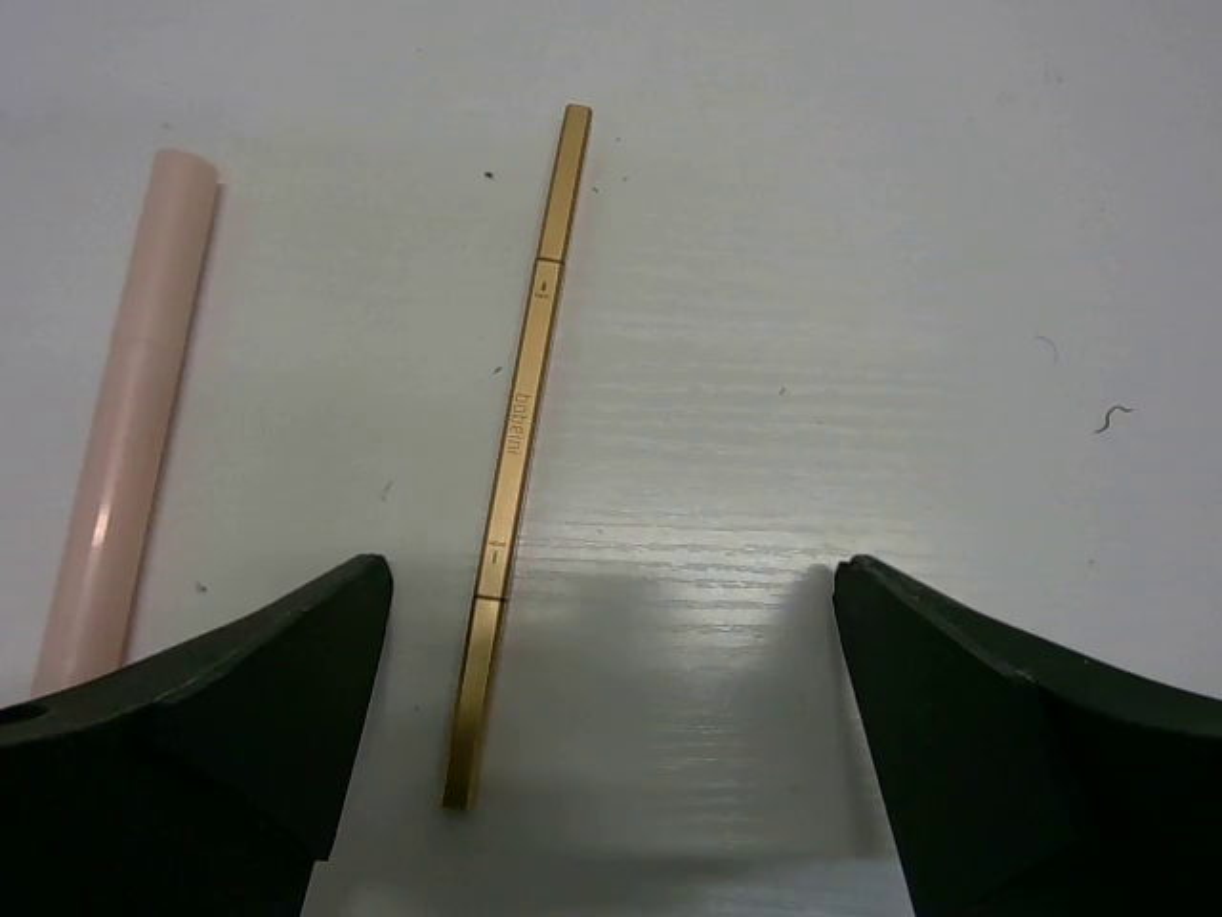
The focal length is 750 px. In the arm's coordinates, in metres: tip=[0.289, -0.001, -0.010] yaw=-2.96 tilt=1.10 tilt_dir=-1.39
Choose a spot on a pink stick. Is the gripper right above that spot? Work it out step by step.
Pink stick: at (100, 568)
Spot straight below the gripper: (610, 580)
Error right in the picture ≈ -0.103 m
Error up in the picture ≈ 0.002 m
Picture right, in the arm's axes = (cos(yaw), sin(yaw)) = (cos(-2.96), sin(-2.96)) = (-0.984, -0.181)
Picture up, in the arm's axes = (-sin(yaw), cos(yaw)) = (0.181, -0.984)
Move = error right × picture right + error up × picture up = -0.103 × (-0.984, -0.181) + 0.002 × (0.181, -0.984) = (0.102, 0.017) m
New position = tip + move = (0.289, -0.001) + (0.102, 0.017) = (0.391, 0.016) m
Distance to move = √(0.102² + 0.017²) = 0.103 m
Lined up (within 0.02 m)? 0.103 ≥ 0.02, so no
